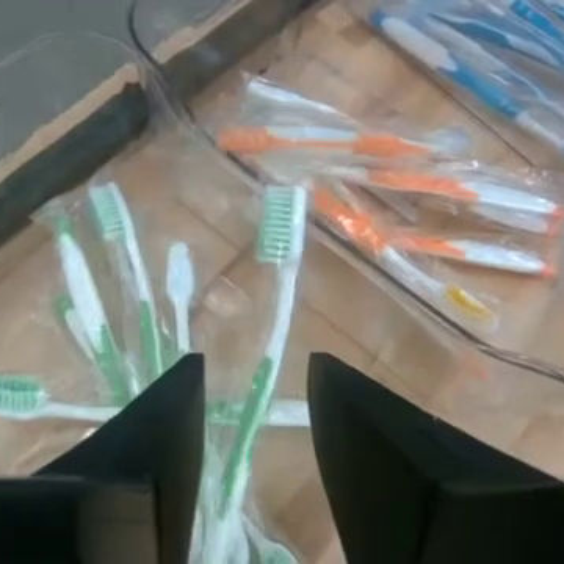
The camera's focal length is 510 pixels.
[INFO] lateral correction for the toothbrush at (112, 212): Left.
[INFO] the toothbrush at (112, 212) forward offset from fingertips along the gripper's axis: 16 cm.
